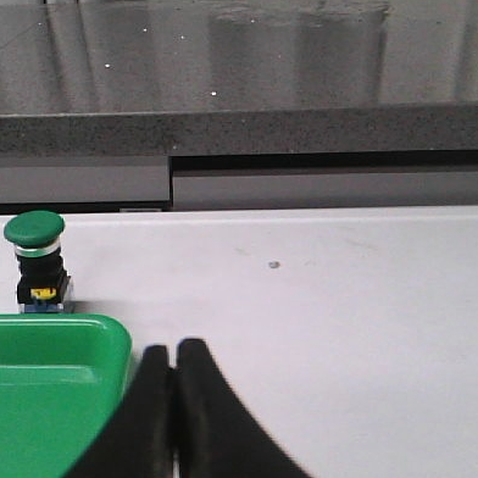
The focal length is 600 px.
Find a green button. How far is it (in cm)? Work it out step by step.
Location: (33, 228)
Edges: (4, 232), (64, 225)
Size in the image = sqrt((64 - 4)^2 + (232 - 225)^2) = 60 px
Actual size ≈ 3.7 cm
Distance from the camera = focal length * actual size / size in the image = 600 * 3.7 / 60 = 37.0 cm
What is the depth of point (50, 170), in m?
0.55
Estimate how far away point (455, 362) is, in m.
0.36
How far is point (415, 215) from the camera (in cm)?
52.5
